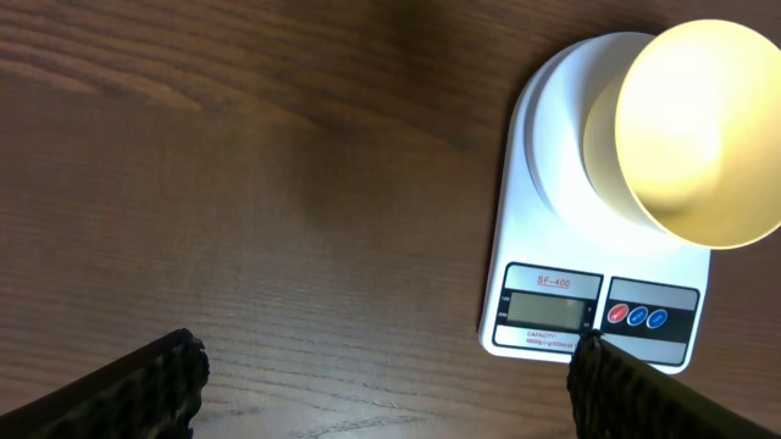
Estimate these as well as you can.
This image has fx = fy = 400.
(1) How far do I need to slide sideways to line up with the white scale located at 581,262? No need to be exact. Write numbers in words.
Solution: Right five inches.
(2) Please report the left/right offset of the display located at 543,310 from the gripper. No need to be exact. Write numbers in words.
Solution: Right four inches.
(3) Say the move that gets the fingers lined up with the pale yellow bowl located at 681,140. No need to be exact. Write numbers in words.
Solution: Right seven inches / up zero inches.
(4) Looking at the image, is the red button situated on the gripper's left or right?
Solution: Right.
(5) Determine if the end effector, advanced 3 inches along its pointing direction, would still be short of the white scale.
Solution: Yes.
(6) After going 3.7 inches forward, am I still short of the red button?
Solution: Yes.
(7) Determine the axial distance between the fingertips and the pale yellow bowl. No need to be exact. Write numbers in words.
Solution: Seven inches.
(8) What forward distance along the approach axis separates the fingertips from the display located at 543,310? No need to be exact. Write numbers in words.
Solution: Five inches.
